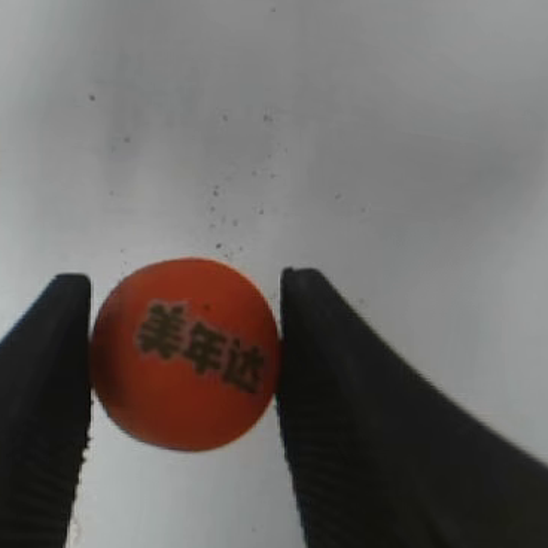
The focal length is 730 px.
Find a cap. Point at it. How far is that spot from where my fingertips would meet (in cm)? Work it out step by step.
Where the fingertips would meet: pixel (189, 332), depth ≈ 12.1 cm
Cap: pixel (185, 353), depth ≈ 10.4 cm
Ahead = object depth - fingertip depth = 10.4 - 12.1 = -1.7 cm
Right of the fingertips ≈ 0.0 cm
Down from the fingertips ≈ -0.1 cm
Total distance = √(ahead² + right² + down²) = √((-1.7)² + 0.0² + (-0.1)²) = 1.7 cm
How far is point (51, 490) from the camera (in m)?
0.09
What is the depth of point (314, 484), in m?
0.10
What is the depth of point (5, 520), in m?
0.07
